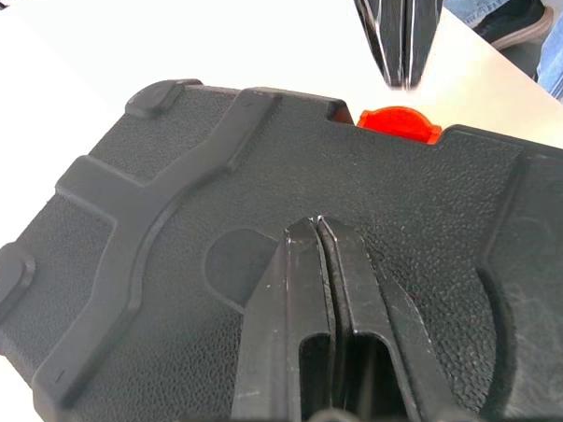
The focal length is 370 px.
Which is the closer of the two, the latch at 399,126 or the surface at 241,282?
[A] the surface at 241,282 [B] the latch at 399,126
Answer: [A]
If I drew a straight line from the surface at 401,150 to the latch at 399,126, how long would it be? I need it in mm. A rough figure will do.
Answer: 14 millimeters
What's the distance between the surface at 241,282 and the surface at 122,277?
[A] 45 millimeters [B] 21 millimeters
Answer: [A]
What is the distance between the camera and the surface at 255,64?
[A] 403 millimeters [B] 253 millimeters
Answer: [B]
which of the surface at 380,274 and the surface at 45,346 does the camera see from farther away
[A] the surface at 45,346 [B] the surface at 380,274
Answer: [A]
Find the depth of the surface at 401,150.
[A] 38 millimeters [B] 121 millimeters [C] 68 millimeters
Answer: [B]
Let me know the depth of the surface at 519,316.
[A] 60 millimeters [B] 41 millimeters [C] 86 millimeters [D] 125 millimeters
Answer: [C]
